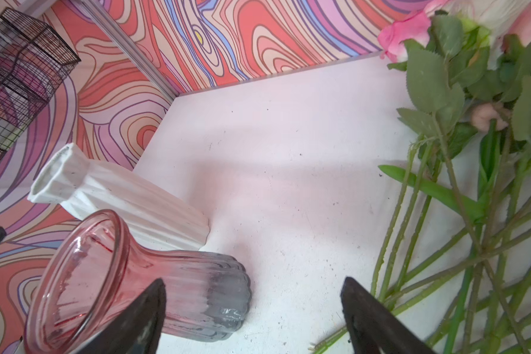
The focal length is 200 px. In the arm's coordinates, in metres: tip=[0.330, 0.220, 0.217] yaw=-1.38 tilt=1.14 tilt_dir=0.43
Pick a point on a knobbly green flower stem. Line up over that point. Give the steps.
Knobbly green flower stem: at (413, 150)
Spot straight below the gripper: (325, 310)
Gap right in the picture ≈ 0.143 m
Gap up in the picture ≈ 0.145 m
Picture right, in the arm's axes = (cos(yaw), sin(yaw)) = (cos(-1.38), sin(-1.38)) = (0.190, -0.982)
Picture up, in the arm's axes = (-sin(yaw), cos(yaw)) = (0.982, 0.190)
Move = gap right * picture right + gap up * picture up = 0.143 * (0.190, -0.982) + 0.145 * (0.982, 0.190) = (0.170, -0.113) m
Target = tip + move = (0.330, 0.220) + (0.170, -0.113) = (0.500, 0.107) m
Distance to move = sqrt(0.170^2 + (-0.113)^2) = 0.204 m
Already lined up (within 0.02 m)? 0.204 >= 0.02, so no
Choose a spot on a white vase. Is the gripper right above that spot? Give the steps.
White vase: at (90, 186)
Spot straight below the gripper: (325, 310)
Gap right in the picture ≈ -0.202 m
Gap up in the picture ≈ 0.111 m
Picture right, in the arm's axes = (cos(yaw), sin(yaw)) = (cos(-1.38), sin(-1.38)) = (0.190, -0.982)
Picture up, in the arm's axes = (-sin(yaw), cos(yaw)) = (0.982, 0.190)
Move = gap right * picture right + gap up * picture up = -0.202 * (0.190, -0.982) + 0.111 * (0.982, 0.190) = (0.071, 0.219) m
Target = tip + move = (0.330, 0.220) + (0.071, 0.219) = (0.401, 0.439) m
Distance to move = sqrt(0.071^2 + 0.219^2) = 0.230 m
Lined up (within 0.02 m)? 0.230 >= 0.02, so no
